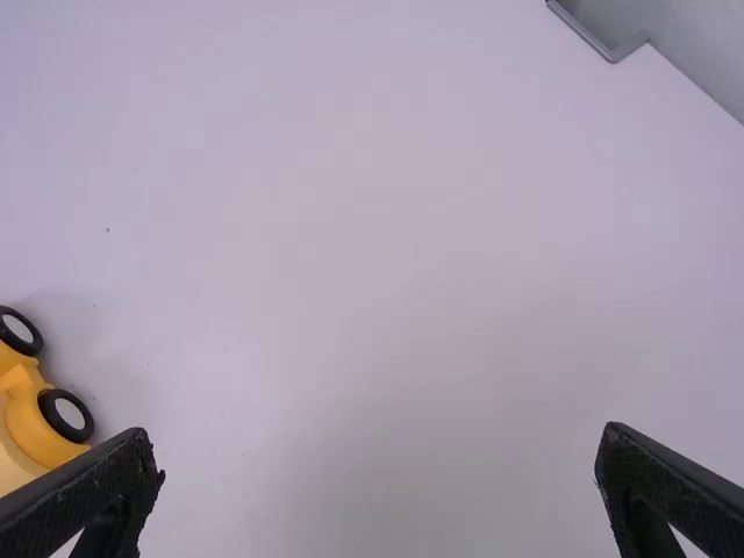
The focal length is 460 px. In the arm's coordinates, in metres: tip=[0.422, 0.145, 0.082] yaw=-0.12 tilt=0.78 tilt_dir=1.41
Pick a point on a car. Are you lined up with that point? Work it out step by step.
Car: pixel (48, 427)
Spot straight below the gripper: (368, 445)
Gap right in the picture ≈ -0.129 m
Gap up in the picture ≈ 0.008 m
Picture right, in the arm's axes = (cos(yaw), sin(yaw)) = (cos(-0.12), sin(-0.12)) = (0.993, -0.120)
Picture up, in the arm's axes = (-sin(yaw), cos(yaw)) = (0.120, 0.993)
Move = gap right * picture right + gap up * picture up = -0.129 * (0.993, -0.120) + 0.008 * (0.120, 0.993) = (-0.127, 0.023) m
New position = tip + move = (0.422, 0.145) + (-0.127, 0.023) = (0.295, 0.168) m
Distance to move = sqrt((-0.127)^2 + 0.023^2) = 0.129 m
Lined up (within 0.02 m)? 0.129 >= 0.02, so no
